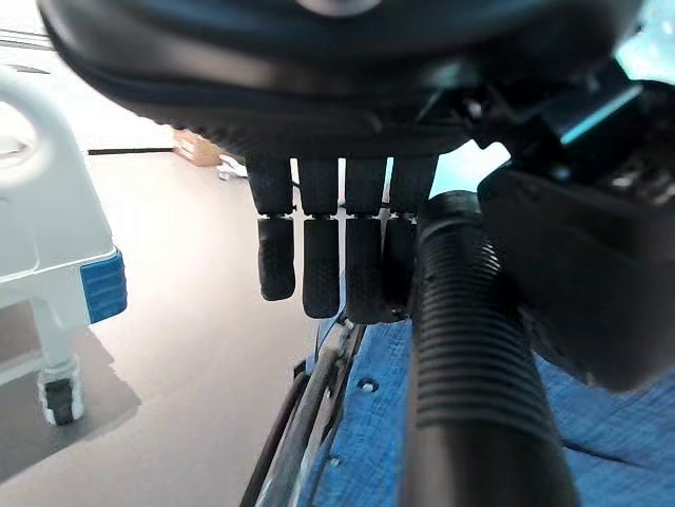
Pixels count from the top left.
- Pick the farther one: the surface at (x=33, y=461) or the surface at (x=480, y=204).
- the surface at (x=33, y=461)
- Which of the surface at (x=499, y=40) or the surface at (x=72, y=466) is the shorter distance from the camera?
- the surface at (x=499, y=40)
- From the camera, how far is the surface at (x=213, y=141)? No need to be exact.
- 3 in
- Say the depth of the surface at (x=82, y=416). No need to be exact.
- 20 in
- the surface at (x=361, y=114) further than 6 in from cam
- no
